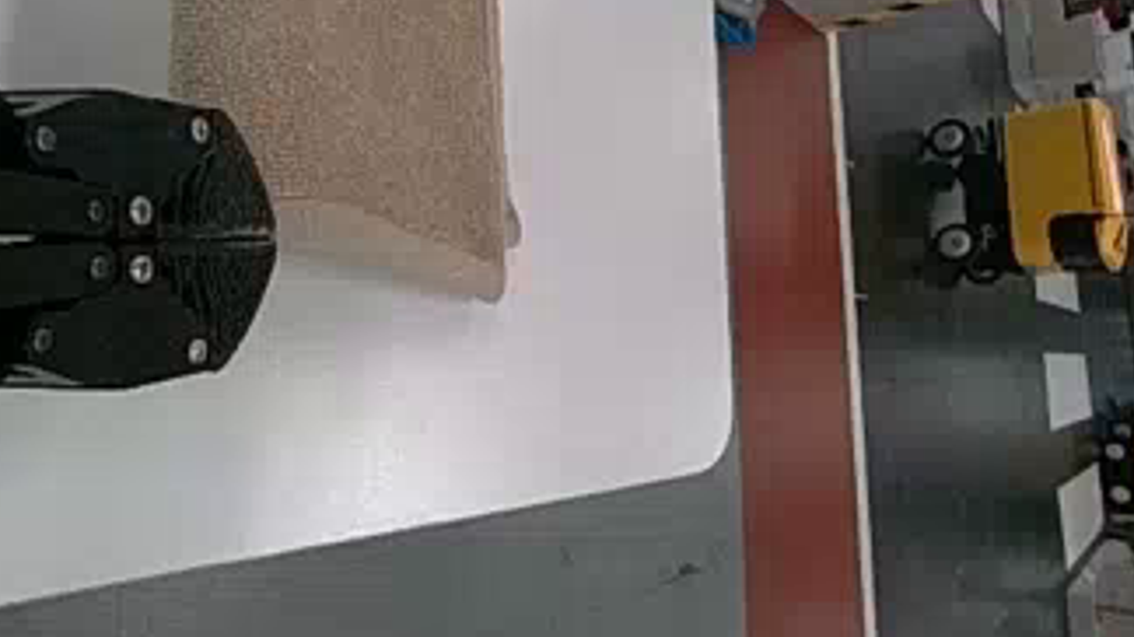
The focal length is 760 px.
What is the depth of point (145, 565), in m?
0.218
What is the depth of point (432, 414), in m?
0.303
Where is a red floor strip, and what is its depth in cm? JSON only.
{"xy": [803, 596], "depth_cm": 232.8}
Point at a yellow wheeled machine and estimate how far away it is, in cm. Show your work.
Position in the image: (1027, 176)
Endpoints: (1020, 115), (1033, 268)
Span in the image = sqrt((1033 - 1020)^2 + (268 - 115)^2) = 154 px
Real span: about 71.4 cm
Depth = focal length * real span / span in the image = 760 * 71.4 / 154 = 352.4 cm
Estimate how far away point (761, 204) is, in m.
2.400
